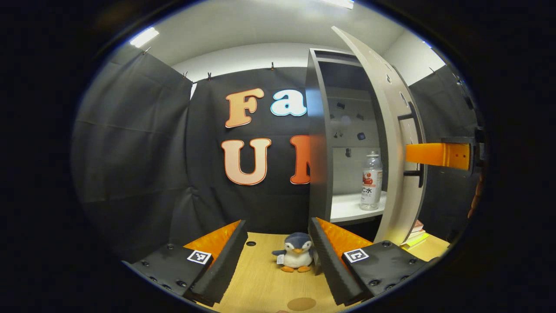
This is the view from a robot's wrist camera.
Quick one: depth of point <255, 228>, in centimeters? About 75.6 cm from the camera.
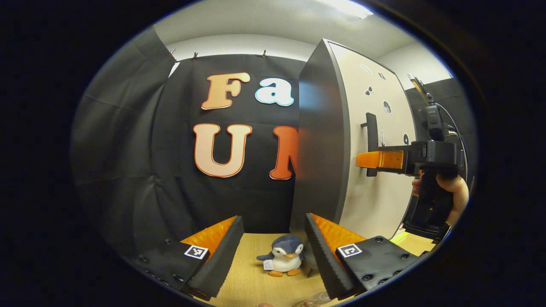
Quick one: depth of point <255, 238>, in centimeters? About 57.6 cm from the camera.
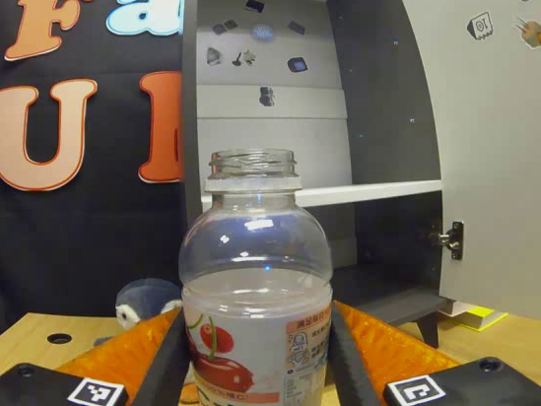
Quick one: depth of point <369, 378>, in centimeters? About 8.4 cm from the camera.
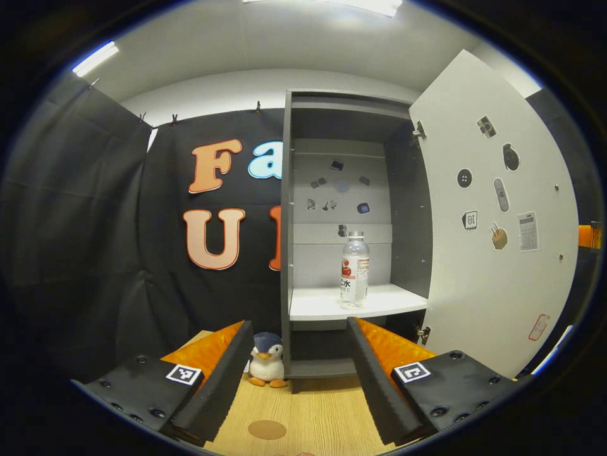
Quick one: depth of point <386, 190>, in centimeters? About 67.3 cm from the camera.
